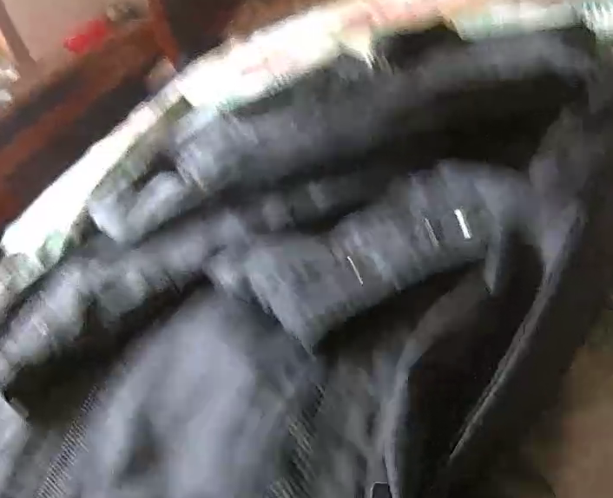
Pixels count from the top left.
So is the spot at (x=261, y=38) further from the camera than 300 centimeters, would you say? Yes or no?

no

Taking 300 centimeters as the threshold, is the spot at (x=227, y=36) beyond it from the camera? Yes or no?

no

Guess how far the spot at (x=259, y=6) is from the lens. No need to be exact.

About 169 centimeters.

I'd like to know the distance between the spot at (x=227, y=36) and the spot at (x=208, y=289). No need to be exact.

I get 154 centimeters.

